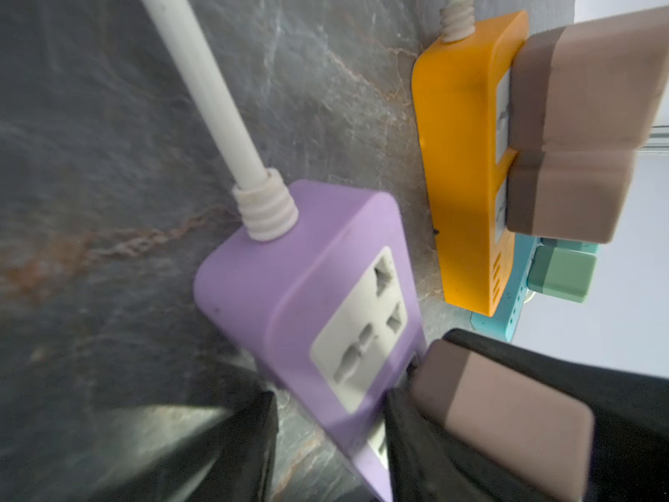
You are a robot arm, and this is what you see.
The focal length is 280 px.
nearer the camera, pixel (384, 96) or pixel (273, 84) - Pixel (273, 84)
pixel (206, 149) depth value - 0.065 meters
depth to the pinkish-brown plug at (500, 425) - 0.082 meters
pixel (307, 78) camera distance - 0.082 meters
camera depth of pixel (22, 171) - 0.045 meters
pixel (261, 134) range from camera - 0.075 meters
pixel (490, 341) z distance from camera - 0.101 meters
